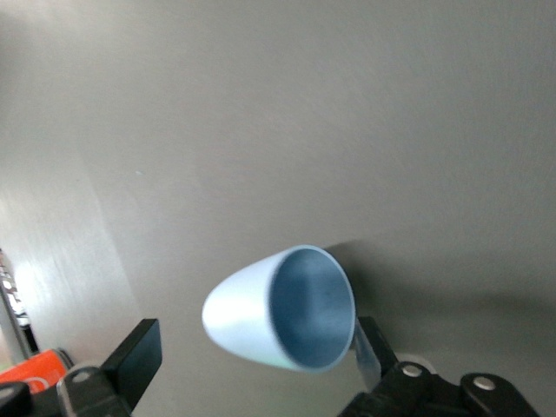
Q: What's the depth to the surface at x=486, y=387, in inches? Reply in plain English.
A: The surface at x=486, y=387 lies at roughly 3.7 inches from the camera.
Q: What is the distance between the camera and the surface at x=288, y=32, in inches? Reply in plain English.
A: From the viewpoint of this photo, the surface at x=288, y=32 is 8.9 inches away.
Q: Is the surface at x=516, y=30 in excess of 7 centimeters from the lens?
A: yes
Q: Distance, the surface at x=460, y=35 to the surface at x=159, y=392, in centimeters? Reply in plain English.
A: Straight-line distance, the surface at x=460, y=35 to the surface at x=159, y=392: 56.3 centimeters.
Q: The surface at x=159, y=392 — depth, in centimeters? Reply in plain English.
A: Measured from the camera, the surface at x=159, y=392 is 50.3 centimeters away.
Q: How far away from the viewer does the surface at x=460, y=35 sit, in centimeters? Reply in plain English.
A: The camera sees the surface at x=460, y=35 at a depth of 16.6 centimeters.
